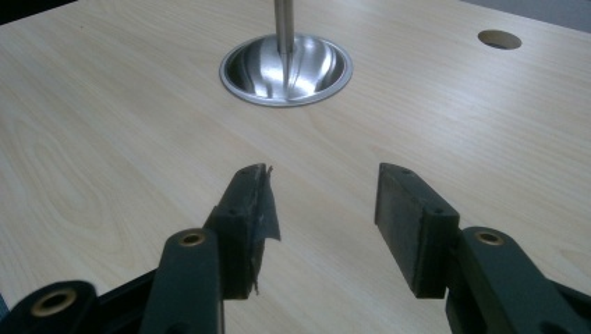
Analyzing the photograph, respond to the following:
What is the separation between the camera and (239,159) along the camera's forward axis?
0.847 ft

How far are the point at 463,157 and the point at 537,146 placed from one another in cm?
6.9

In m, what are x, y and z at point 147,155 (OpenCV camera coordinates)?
(-0.129, -0.010, 0.263)

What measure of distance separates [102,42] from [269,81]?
0.245 m

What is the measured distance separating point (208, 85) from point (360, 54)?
17.9cm

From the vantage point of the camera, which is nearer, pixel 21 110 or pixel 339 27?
pixel 21 110

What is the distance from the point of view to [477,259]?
61mm

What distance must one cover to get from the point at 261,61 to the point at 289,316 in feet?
0.864

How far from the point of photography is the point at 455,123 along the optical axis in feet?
0.922

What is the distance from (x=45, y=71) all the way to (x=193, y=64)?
17.2cm

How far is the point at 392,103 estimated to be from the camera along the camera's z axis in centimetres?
30.0

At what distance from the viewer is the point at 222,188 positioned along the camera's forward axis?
0.783 feet

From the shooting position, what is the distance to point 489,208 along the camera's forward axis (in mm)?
223

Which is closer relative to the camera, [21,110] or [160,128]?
[160,128]

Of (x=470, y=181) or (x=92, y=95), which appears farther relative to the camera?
(x=92, y=95)

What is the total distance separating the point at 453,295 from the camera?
0.069 m

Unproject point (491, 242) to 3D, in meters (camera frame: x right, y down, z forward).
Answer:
(0.044, 0.017, 0.067)

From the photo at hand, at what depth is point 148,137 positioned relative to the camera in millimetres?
278

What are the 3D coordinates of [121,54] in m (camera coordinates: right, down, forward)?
(-0.213, -0.138, 0.370)

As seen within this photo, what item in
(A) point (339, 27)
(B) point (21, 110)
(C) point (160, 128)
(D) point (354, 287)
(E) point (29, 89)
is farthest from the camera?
(A) point (339, 27)

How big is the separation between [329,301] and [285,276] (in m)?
0.032

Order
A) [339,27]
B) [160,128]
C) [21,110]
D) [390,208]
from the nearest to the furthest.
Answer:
1. [390,208]
2. [160,128]
3. [21,110]
4. [339,27]

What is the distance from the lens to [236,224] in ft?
0.235
